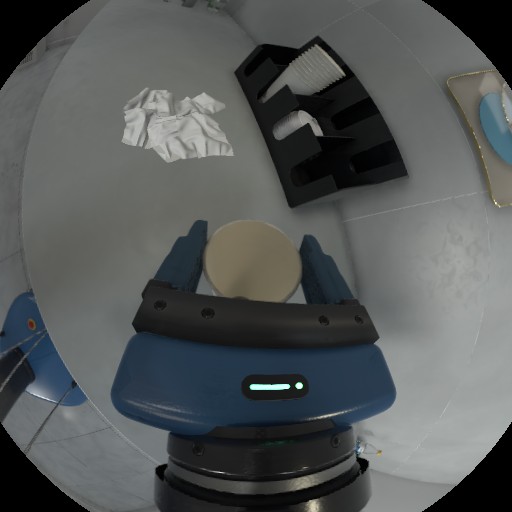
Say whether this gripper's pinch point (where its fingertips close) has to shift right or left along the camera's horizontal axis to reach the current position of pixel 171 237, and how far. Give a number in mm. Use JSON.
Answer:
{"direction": "left", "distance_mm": 107}

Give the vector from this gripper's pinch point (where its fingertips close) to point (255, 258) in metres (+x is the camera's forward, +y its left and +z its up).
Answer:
(0.048, -0.001, -0.015)

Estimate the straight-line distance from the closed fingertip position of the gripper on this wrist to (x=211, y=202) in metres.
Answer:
0.139

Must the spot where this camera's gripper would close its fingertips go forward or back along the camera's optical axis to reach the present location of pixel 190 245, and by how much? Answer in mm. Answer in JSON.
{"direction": "back", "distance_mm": 44}

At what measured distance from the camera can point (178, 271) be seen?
8.8 cm

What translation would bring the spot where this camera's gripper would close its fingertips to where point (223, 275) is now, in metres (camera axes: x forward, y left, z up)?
(0.047, 0.035, -0.034)

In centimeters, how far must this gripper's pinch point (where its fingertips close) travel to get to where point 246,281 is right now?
9.0

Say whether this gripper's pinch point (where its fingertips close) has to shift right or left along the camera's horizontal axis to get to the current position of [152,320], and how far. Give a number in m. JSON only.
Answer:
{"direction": "left", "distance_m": 0.033}

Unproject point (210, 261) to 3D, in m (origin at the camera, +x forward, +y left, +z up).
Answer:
(0.153, 0.039, -0.005)

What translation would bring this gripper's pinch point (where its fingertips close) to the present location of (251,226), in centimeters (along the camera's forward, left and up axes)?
(1.9, 0.3, 1.6)

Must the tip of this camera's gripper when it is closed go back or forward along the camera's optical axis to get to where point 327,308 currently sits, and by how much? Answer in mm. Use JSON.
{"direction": "back", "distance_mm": 83}

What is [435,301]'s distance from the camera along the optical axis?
0.312 metres

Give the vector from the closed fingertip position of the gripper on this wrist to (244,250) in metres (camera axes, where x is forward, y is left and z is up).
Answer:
(0.040, 0.011, -0.006)

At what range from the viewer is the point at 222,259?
0.182 meters

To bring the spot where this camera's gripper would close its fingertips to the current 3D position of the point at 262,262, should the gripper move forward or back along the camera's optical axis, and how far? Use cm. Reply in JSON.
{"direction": "forward", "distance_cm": 4.7}

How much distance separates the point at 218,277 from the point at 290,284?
0.257 feet

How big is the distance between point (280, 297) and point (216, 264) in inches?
2.68

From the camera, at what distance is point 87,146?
0.470 feet

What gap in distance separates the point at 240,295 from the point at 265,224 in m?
0.123

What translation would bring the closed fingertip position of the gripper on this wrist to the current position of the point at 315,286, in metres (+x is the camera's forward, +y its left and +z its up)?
(-0.037, -0.041, -0.032)
